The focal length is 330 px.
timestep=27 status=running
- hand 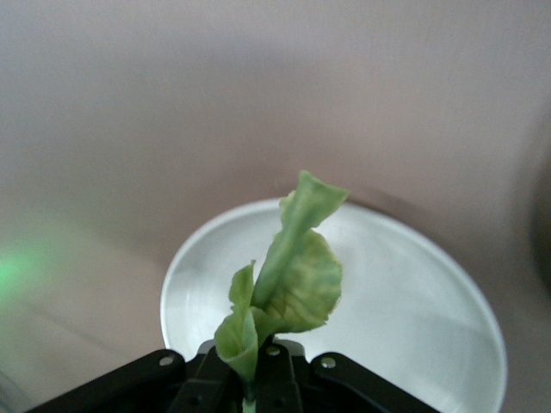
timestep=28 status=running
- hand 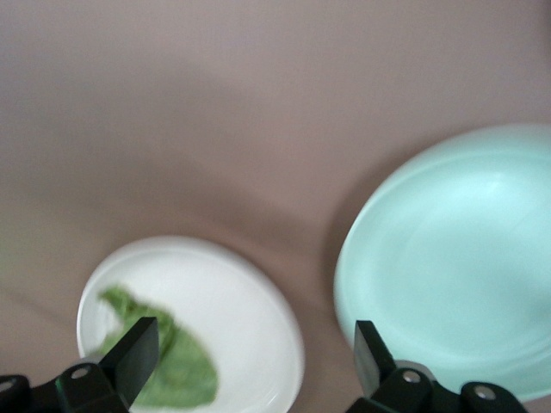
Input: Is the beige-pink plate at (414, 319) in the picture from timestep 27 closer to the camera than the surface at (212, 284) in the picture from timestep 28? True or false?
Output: True
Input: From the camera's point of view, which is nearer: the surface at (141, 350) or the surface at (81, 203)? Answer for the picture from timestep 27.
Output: The surface at (81, 203)
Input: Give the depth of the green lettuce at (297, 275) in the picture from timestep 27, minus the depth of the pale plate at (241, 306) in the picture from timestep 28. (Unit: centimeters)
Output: -14.3 cm
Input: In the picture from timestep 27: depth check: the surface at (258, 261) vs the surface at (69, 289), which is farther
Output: The surface at (69, 289)
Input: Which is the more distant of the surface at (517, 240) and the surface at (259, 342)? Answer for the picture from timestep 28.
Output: The surface at (259, 342)
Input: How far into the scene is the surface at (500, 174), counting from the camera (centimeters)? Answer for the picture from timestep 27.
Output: 15.0 cm
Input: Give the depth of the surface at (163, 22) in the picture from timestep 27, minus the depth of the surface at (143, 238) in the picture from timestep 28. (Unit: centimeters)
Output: -11.4 cm
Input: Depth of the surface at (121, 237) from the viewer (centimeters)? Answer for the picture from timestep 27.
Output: 23.1 cm
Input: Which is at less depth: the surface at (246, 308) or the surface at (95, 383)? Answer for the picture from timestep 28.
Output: The surface at (95, 383)
